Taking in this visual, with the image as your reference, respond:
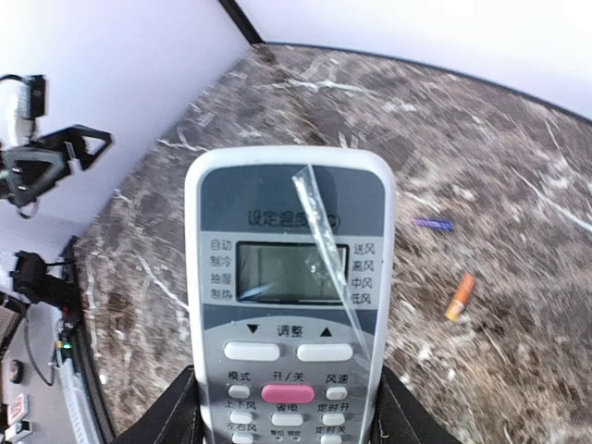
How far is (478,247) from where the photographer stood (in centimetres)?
26.2

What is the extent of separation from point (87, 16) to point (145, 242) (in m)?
0.525

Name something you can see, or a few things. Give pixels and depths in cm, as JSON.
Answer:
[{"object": "remote", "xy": [289, 277], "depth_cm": 7.5}]

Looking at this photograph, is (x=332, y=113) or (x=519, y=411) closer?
(x=519, y=411)

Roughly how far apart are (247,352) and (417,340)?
0.226 m

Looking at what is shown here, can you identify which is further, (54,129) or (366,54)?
(54,129)

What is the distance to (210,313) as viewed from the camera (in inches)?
3.02

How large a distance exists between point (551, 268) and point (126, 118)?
82.7 cm

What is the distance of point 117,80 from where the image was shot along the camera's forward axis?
615mm

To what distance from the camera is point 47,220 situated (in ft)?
2.137

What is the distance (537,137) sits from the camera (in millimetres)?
274

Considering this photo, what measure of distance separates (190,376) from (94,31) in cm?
76.0

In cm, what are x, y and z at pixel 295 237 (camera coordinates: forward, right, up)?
(7.4, 0.2, -0.3)

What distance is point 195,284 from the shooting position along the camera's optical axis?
0.252ft

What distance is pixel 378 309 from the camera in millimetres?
76

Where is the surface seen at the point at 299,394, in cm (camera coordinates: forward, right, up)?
(7.7, 0.3, -4.6)

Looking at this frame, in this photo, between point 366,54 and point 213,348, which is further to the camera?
point 366,54

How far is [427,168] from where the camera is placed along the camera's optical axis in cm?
33.0
